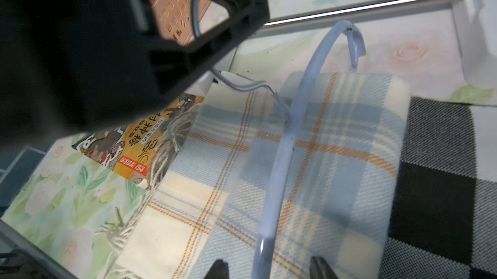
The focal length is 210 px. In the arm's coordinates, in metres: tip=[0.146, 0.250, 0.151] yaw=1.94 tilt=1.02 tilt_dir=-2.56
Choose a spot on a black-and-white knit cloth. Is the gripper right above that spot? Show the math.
Black-and-white knit cloth: pixel (471, 261)
Spot straight below the gripper: (300, 271)
Offset right in the image ≈ 0.135 m
Offset up in the image ≈ 0.009 m
Image right, in the arm's axes = (cos(yaw), sin(yaw)) = (cos(1.94), sin(1.94)) = (-0.361, 0.933)
Image up, in the arm's axes = (-sin(yaw), cos(yaw)) = (-0.933, -0.361)
Move = offset right × image right + offset up × image up = 0.135 × (-0.361, 0.933) + 0.009 × (-0.933, -0.361) = (-0.057, 0.123) m
Target = tip + move = (0.146, 0.250) + (-0.057, 0.123) = (0.089, 0.373) m
Distance to move = √((-0.057)² + 0.123²) = 0.136 m
Lined up (within 0.02 m)? 0.136 ≥ 0.02, so no
